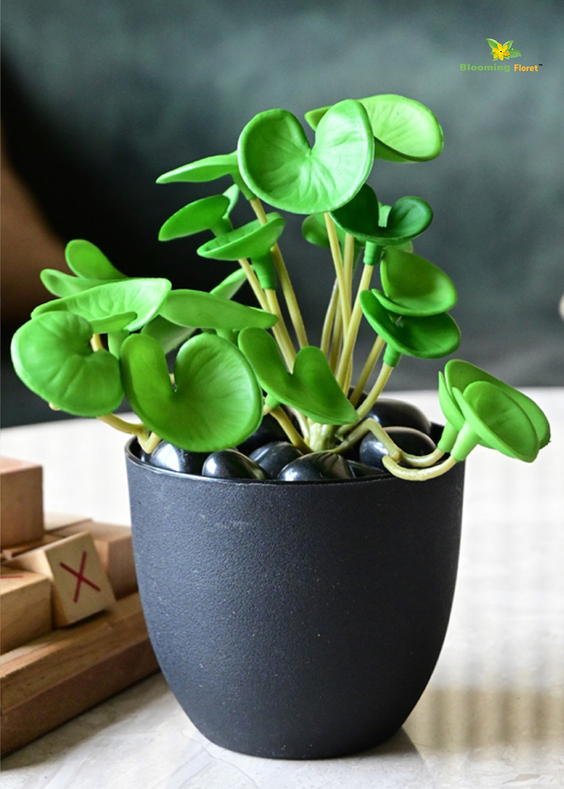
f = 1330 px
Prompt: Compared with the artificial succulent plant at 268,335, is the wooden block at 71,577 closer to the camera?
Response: nope

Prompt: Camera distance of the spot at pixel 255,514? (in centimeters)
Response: The distance from the camera to the spot at pixel 255,514 is 40.9 centimeters.

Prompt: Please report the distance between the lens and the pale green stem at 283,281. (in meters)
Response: From where the picture was taken, the pale green stem at 283,281 is about 0.476 meters away.

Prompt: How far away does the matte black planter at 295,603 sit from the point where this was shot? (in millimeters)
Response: Measured from the camera, the matte black planter at 295,603 is 414 millimeters away.

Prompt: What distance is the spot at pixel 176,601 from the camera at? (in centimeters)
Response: The z-distance from the camera to the spot at pixel 176,601 is 43.1 centimeters.

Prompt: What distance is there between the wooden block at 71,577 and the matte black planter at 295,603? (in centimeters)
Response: The Euclidean distance from the wooden block at 71,577 to the matte black planter at 295,603 measures 11.9 centimeters.

